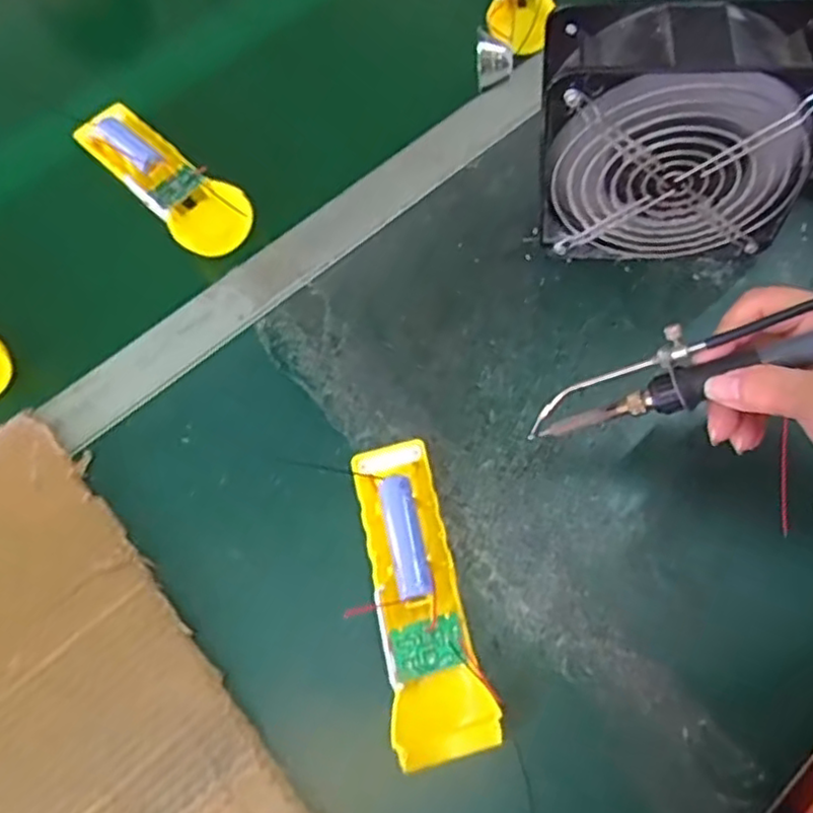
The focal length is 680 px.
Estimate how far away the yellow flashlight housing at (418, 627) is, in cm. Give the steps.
Opposite edges: (368, 451), (456, 761)
Physical size ≈ 16.9 cm
Apparent size = √((456 - 368)² + (761 - 451)²) = 322 px
Distance from the camera = focal length × physical size / apparent size = 680 × 16.9 / 322 = 35.7 cm
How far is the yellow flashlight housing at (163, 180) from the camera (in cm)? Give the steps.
Opposite edges: (103, 110), (241, 247)
Physical size ≈ 13.7 cm
Apparent size = √((241 - 103)² + (247 - 110)²) = 194 px
Distance from the camera = focal length × physical size / apparent size = 680 × 13.7 / 194 = 48.0 cm
